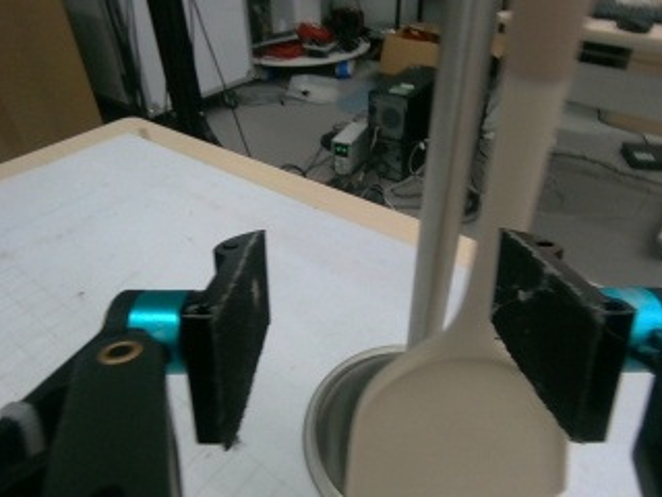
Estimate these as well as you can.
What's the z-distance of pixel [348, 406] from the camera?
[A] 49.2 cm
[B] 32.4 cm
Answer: B
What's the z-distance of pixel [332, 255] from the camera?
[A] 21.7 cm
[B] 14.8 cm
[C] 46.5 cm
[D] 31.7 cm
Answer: C
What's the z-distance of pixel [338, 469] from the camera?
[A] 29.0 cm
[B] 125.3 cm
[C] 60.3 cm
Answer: A
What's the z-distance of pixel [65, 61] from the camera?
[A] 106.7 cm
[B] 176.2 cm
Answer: B
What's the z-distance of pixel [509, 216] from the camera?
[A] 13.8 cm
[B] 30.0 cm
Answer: A
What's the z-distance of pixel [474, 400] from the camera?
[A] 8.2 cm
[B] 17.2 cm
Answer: B
